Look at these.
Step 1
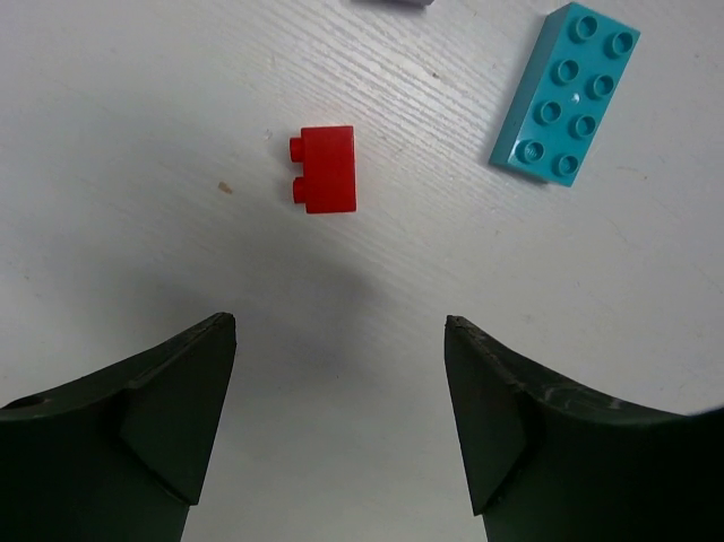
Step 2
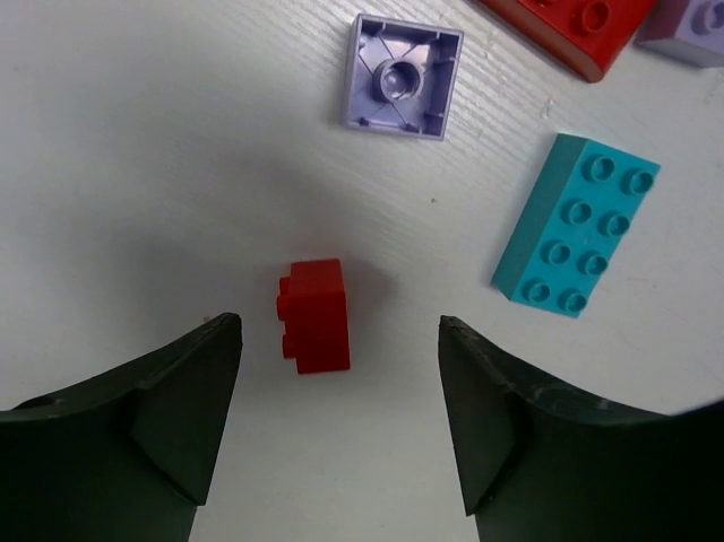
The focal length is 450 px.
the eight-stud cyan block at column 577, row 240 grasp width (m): 0.036
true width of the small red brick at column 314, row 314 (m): 0.023
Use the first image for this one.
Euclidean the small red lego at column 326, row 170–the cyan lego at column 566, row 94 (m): 0.101
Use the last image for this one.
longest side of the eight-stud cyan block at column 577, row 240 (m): 0.061
